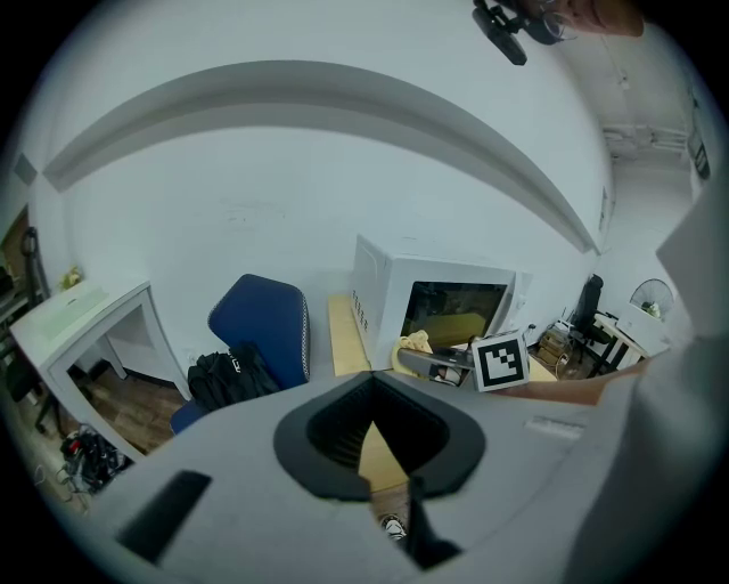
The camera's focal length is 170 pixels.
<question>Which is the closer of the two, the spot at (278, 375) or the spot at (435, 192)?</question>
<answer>The spot at (278, 375) is closer.</answer>
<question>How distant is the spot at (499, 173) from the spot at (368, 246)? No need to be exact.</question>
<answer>Around 0.87 m, point to point.</answer>
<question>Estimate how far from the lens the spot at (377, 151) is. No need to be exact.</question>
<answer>Looks like 0.51 m.</answer>
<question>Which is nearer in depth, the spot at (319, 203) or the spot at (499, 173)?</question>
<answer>The spot at (319, 203), by the look of it.</answer>
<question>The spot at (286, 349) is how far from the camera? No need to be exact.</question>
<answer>About 0.47 m.</answer>
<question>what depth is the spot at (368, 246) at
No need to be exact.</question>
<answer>Estimated at 0.38 m.</answer>
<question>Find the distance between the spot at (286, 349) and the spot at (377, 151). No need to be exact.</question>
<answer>roughly 0.73 m</answer>
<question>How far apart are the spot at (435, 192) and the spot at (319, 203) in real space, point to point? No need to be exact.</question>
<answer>Somewhere around 0.46 m.</answer>
